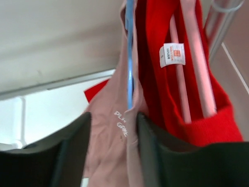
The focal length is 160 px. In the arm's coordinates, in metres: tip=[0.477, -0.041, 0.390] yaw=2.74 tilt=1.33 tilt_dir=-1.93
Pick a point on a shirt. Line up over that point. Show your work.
Shirt: pixel (110, 158)
Where the gripper would land: (138, 154)
Gap right in the image ≈ -0.074 m
Gap up in the image ≈ -0.013 m
Image right, in the arm's axes = (cos(yaw), sin(yaw)) = (cos(2.74), sin(2.74)) = (-0.920, 0.391)
Image up, in the arm's axes = (-sin(yaw), cos(yaw)) = (-0.391, -0.920)
Move = gap right × image right + gap up × image up = -0.074 × (-0.920, 0.391) + (-0.013) × (-0.391, -0.920) = (0.073, -0.017) m
Goal = tip + move = (0.477, -0.041) + (0.073, -0.017) = (0.550, -0.058) m
Length of the move = √(0.073² + (-0.017)²) = 0.075 m
Lined up before the move (within 0.02 m)? 0.075 ≥ 0.02, so no
